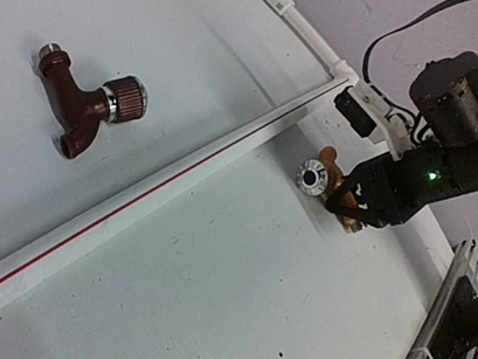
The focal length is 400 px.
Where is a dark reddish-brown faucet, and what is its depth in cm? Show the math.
Position in the image: (118, 101)
Endpoints: (57, 102), (138, 79)
Size in the image = √((138 − 57)² + (102 − 79)²) = 84 px
Real size ≈ 7.0 cm
Distance = focal length × real size ÷ size in the image = 400 × 7.0 ÷ 84 = 33.3 cm
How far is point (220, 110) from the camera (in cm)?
41.6
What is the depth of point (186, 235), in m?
0.326
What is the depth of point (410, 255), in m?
0.489
